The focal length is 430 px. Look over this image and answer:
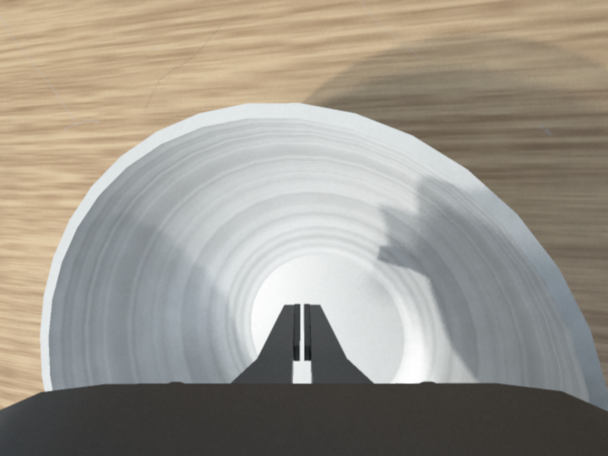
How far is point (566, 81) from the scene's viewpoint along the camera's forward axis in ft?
0.38

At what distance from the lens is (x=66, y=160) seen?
17.5cm

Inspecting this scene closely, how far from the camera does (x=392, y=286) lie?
0.439ft

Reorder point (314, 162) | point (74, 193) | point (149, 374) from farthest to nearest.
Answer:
point (74, 193) → point (149, 374) → point (314, 162)

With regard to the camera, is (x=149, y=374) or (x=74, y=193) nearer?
(x=149, y=374)

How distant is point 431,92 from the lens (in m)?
0.13

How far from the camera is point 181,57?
15.3cm

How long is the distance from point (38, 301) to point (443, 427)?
196 mm

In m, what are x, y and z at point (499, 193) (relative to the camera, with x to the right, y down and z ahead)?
(0.057, -0.010, 0.125)

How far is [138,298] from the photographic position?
0.14 meters

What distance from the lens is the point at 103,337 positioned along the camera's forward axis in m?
0.13

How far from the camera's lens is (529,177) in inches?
4.80

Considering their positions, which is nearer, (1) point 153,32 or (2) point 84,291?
(2) point 84,291

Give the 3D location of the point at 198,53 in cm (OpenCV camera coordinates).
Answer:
(-3.7, -6.1, 15.1)

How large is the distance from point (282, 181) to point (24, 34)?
135mm

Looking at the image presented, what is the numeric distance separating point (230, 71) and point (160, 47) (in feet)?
0.10

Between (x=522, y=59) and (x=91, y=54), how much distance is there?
0.15 m
